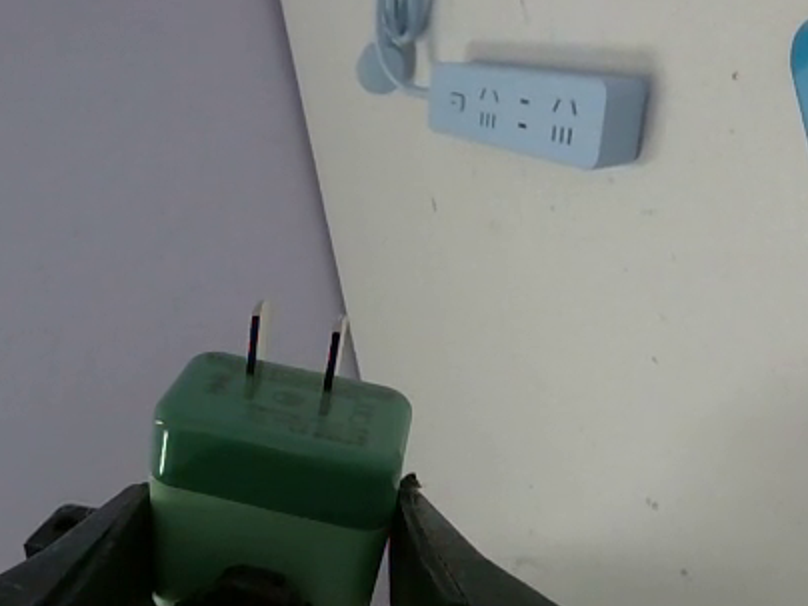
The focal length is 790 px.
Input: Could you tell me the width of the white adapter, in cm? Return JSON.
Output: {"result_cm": 4.3}
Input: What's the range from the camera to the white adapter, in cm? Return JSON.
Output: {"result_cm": 39.8}
